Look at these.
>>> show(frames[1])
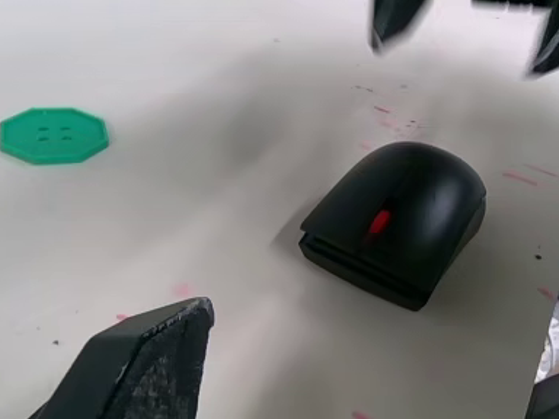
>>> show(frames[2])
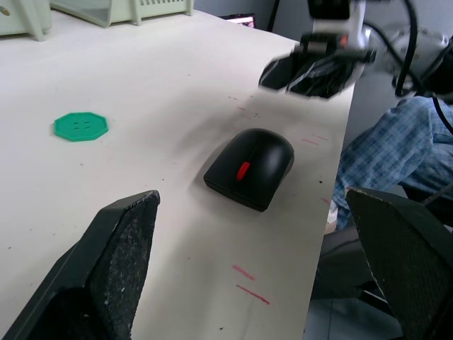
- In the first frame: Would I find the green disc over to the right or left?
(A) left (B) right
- A
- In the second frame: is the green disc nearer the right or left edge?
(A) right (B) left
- B
